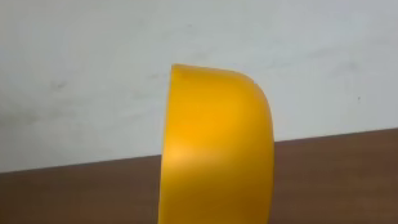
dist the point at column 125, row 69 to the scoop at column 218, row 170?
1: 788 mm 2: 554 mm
2
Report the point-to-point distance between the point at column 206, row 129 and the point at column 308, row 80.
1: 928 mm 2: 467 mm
2
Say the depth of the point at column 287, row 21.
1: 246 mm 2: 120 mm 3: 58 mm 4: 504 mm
4
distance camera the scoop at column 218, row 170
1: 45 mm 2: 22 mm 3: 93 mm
3
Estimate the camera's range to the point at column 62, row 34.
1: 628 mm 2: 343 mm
1
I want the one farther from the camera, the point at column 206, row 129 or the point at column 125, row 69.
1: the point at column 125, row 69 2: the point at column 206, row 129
1
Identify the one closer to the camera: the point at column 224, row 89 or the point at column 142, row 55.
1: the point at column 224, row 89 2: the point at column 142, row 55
1
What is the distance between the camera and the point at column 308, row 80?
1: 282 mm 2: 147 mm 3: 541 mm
3
